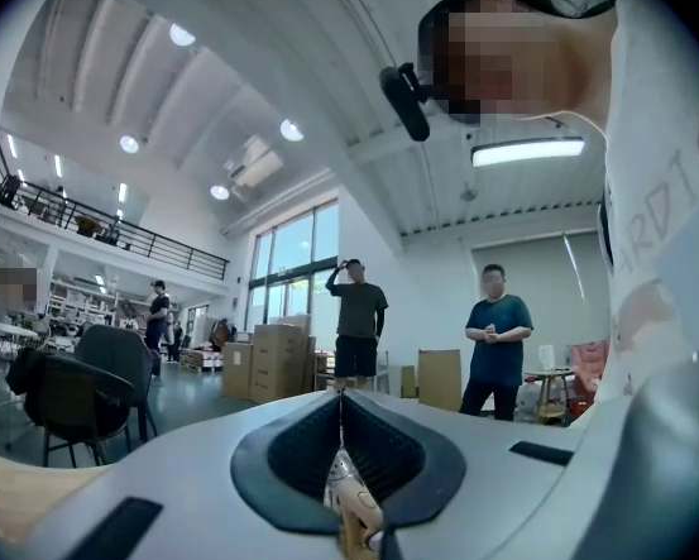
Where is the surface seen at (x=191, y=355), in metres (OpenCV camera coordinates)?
(-3.410, 1.614, 3.160)

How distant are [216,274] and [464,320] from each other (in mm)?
6359

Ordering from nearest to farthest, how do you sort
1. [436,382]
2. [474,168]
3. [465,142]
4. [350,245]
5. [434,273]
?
[465,142] → [474,168] → [436,382] → [434,273] → [350,245]

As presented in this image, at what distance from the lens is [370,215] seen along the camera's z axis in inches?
92.87

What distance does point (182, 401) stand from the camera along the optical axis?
1.463m

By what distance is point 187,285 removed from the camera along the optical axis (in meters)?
4.139

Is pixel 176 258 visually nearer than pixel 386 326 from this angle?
No

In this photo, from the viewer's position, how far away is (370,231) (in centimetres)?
381.7

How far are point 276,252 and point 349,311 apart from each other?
138.73 inches

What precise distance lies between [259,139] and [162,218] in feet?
11.082

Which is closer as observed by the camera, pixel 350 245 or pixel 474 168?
pixel 474 168

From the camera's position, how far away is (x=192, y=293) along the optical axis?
15.404ft

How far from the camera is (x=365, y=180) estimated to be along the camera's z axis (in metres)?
1.925

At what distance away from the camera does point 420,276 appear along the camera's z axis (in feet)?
10.541

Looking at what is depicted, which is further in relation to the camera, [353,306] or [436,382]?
[436,382]

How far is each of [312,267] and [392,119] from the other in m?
3.062

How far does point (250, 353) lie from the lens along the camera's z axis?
2142 millimetres

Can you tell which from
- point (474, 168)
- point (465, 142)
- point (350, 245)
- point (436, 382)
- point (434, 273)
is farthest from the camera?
point (350, 245)

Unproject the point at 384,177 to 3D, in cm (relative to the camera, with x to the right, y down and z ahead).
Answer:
(43.4, -122.8, 216.1)

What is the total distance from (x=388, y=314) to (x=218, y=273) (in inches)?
202.42

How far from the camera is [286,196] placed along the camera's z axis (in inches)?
182.87

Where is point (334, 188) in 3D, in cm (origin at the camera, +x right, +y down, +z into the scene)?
(-34.0, -219.7, 438.7)

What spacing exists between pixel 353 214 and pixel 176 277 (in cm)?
478.3
